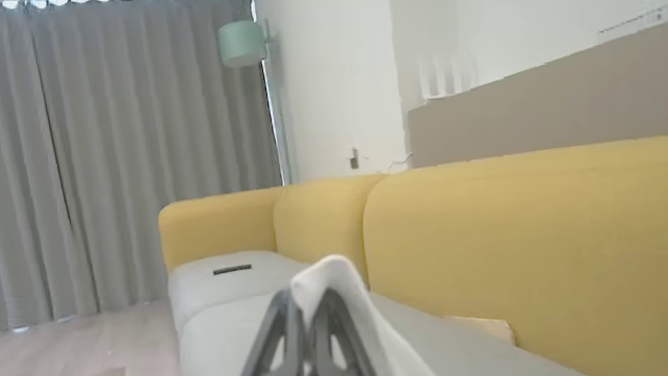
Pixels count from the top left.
Of the two, the point at (296, 231) and the point at (112, 135), which is closest to the camera?
I'd say the point at (296, 231).

Depth order question: does the point at (635, 8) come after the point at (27, 106) going away from the camera? Answer yes or no.
No

How far from the point at (27, 106) is the point at (296, 231)? [centimeters]
I'd say 214 centimeters.

Compute the depth of the point at (288, 28) in camera coordinates. [centimeters]
Looks like 317 centimeters.

